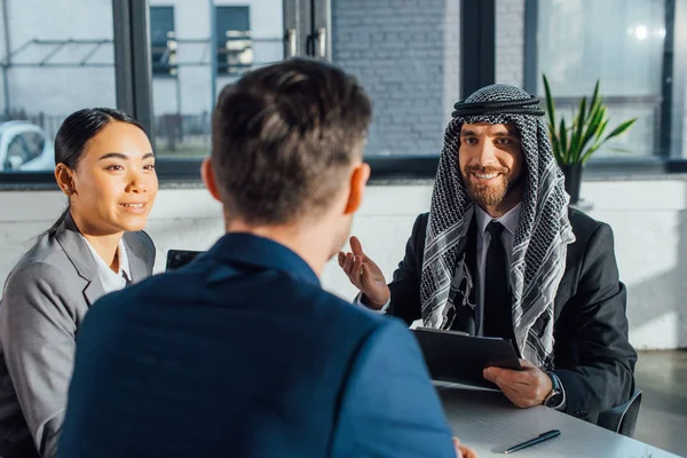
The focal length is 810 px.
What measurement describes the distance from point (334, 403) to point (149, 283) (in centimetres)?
25

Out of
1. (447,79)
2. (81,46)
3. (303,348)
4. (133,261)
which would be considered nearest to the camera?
(303,348)

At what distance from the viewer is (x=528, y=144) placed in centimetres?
209

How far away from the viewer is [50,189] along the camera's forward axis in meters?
4.07

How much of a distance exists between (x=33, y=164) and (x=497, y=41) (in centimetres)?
265

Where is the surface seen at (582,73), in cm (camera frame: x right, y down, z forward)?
(141, -92, 479)

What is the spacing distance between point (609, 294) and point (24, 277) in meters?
1.35

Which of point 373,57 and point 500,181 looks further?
point 373,57

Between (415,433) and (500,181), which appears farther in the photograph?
(500,181)

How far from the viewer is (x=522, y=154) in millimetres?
2148

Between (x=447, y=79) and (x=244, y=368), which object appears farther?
(x=447, y=79)

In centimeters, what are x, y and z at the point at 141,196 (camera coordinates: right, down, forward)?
(-46, -7, 185)

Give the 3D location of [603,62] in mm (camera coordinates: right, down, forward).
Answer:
(1536, -982, 4777)

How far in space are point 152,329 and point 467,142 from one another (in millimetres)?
1540

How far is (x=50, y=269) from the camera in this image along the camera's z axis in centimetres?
159

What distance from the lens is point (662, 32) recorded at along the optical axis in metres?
4.66

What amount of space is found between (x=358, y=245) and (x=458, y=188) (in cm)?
38

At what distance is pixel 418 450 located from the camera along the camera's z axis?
2.46ft

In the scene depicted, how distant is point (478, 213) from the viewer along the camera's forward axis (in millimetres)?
2234

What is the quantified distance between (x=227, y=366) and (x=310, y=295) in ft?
0.33

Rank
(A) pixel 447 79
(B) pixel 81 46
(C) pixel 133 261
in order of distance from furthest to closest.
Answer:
(A) pixel 447 79
(B) pixel 81 46
(C) pixel 133 261

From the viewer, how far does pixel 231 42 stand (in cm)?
446

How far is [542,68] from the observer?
4805 mm
